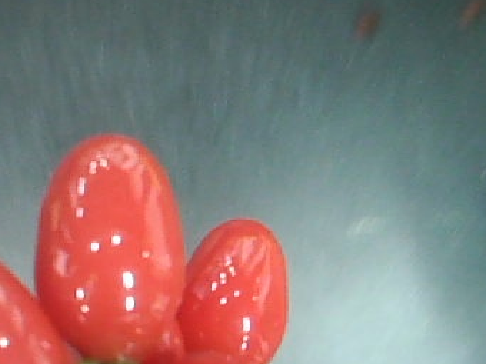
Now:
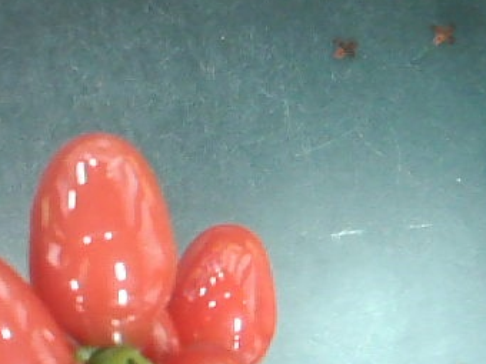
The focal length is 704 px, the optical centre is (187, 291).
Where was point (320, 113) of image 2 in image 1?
[339, 96]
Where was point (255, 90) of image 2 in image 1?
[268, 70]
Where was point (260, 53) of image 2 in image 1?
[275, 29]
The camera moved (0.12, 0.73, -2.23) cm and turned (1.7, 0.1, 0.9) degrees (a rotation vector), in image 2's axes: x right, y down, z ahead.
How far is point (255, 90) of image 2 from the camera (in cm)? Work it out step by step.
Same point in image 1: (268, 70)
Lens distortion: small
Corrected for the turn = (268, 70) rotated by (-1.7, -0.1, -0.9) degrees = (263, 92)
Disparity in x = 263 - 255 = 8 px, too small to triangulate
Estimated depth ~ 32.0 cm
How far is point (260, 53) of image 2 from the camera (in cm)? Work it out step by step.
Same point in image 1: (275, 29)
Lens distortion: small
Corrected for the turn = (275, 29) rotated by (-1.7, -0.1, -0.9) degrees = (269, 51)
Disparity in x = 269 - 260 = 9 px, too small to triangulate
Estimated depth ~ 32.2 cm
